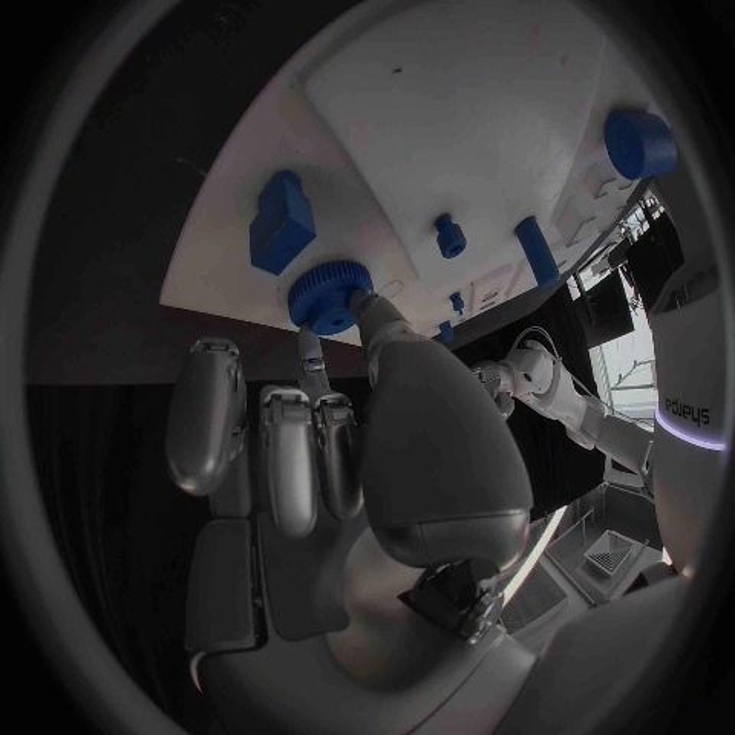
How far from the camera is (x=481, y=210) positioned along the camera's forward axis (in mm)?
83

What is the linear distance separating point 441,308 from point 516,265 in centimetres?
10.4

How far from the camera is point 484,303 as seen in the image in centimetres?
26.3

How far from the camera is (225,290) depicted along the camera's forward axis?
0.100 m

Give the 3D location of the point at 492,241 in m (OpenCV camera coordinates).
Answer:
(0.086, -0.066, 0.110)

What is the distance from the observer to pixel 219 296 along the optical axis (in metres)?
0.102

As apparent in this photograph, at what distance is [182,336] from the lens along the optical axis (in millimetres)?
121

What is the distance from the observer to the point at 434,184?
0.217 feet

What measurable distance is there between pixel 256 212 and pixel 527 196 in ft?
0.444

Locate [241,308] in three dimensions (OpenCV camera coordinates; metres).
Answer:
(-0.078, -0.030, 0.120)

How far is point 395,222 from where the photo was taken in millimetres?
81

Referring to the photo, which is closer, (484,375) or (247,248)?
(247,248)

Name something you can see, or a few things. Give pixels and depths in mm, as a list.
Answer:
- blue block (280, 222): 52 mm
- gear (328, 296): 123 mm

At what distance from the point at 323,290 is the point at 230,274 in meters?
0.054

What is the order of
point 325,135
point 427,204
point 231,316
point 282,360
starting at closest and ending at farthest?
point 325,135, point 427,204, point 231,316, point 282,360

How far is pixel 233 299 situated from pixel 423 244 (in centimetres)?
11.3

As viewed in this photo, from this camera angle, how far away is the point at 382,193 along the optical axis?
0.066m

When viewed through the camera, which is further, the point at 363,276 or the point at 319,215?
the point at 363,276
